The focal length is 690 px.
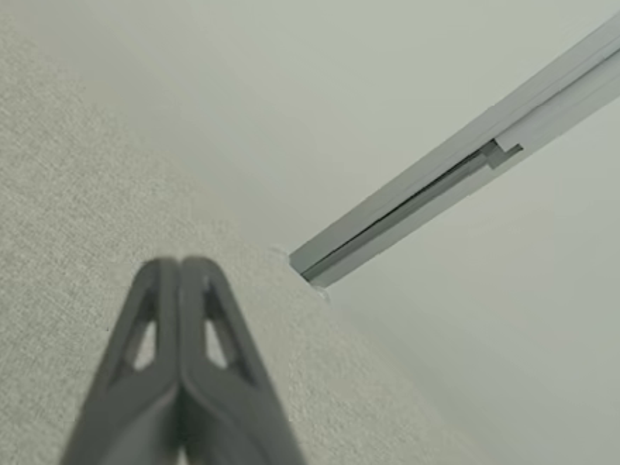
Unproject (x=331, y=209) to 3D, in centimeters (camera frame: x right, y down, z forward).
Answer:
(2.2, -2.6, 80.0)

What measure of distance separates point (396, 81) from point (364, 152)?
8.4 cm

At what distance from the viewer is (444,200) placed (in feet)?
2.62

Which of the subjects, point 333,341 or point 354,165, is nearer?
point 333,341

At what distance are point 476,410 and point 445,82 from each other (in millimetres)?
447

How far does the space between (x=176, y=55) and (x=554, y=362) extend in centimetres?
58.3

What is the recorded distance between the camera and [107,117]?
0.41 metres

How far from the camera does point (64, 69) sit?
0.40 meters

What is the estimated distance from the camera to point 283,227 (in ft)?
2.66

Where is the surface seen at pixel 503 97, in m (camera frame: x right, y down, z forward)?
(0.189, -0.134, 0.731)

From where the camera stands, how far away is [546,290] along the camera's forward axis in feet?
2.78

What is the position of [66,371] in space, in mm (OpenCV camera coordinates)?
(-88, 51, 242)

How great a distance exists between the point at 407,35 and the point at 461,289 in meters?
0.31

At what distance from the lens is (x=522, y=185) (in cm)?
78.2

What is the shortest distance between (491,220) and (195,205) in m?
0.47

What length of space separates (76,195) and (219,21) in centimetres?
42.5

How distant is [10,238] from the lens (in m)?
0.26

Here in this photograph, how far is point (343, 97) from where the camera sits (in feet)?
2.41

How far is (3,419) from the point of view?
20.8cm
